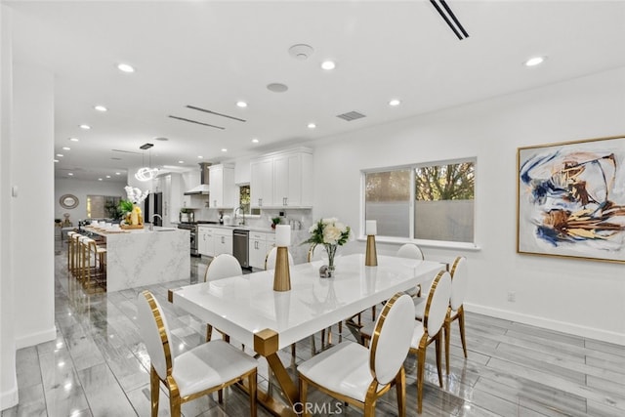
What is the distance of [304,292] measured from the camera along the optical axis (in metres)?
1.94

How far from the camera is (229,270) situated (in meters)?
2.51

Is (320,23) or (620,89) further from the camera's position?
(620,89)

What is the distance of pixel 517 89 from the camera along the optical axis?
3258 millimetres

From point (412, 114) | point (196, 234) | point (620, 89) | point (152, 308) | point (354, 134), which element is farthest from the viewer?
point (196, 234)

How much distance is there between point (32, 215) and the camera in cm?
273

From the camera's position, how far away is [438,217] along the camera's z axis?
4.12 m

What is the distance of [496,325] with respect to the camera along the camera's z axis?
328 cm

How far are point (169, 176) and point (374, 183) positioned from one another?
6.88 metres

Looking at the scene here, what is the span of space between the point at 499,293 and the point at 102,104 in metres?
5.49

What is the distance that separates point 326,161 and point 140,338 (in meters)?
3.83

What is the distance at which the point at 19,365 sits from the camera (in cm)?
238

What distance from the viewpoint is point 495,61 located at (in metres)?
2.65

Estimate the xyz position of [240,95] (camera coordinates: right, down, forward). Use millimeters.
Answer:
(-848, -1338, 3432)

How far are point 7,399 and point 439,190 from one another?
4.67m

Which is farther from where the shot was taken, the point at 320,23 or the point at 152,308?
the point at 320,23

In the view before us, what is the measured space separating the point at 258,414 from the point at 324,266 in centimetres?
113

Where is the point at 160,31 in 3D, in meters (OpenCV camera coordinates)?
(-1.15, -1.34, 2.20)

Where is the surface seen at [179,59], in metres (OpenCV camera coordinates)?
(-1.20, -1.34, 2.61)

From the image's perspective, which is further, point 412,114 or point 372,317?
point 412,114

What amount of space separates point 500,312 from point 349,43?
11.3ft

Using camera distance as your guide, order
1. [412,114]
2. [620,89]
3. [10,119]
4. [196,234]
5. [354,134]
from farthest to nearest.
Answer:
[196,234] → [354,134] → [412,114] → [620,89] → [10,119]

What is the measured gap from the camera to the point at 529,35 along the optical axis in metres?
2.26
